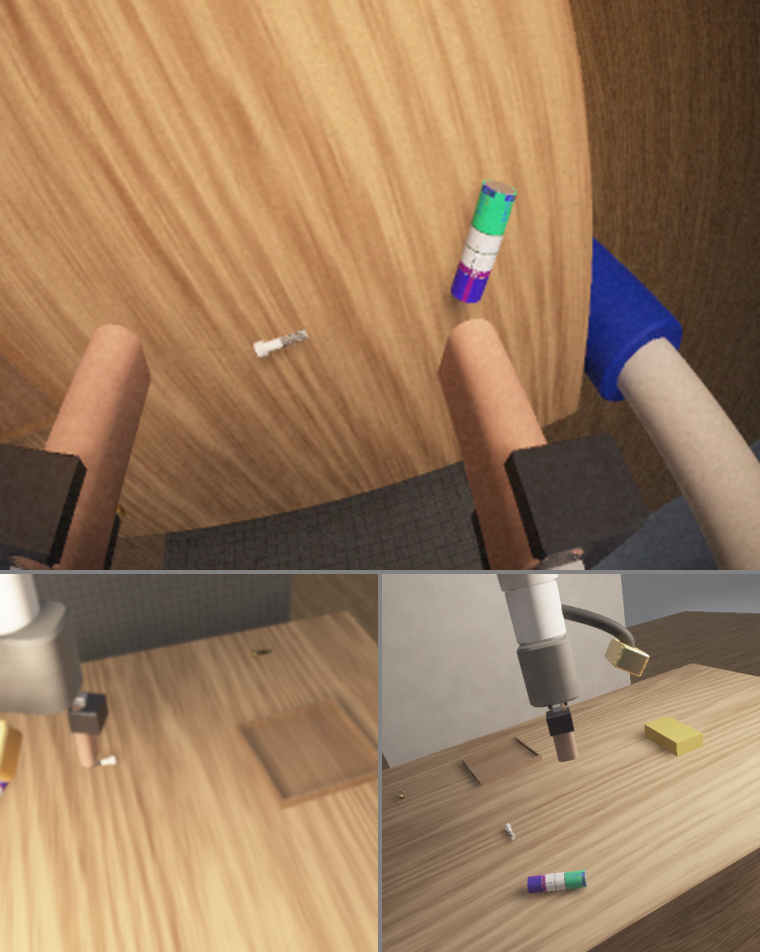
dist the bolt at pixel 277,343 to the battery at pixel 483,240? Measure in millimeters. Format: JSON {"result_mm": 124}
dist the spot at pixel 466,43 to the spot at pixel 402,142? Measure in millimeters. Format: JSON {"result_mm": 56}
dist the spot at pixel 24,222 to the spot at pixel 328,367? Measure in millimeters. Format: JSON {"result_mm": 194}
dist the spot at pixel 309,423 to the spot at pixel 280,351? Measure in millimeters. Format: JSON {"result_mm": 75}
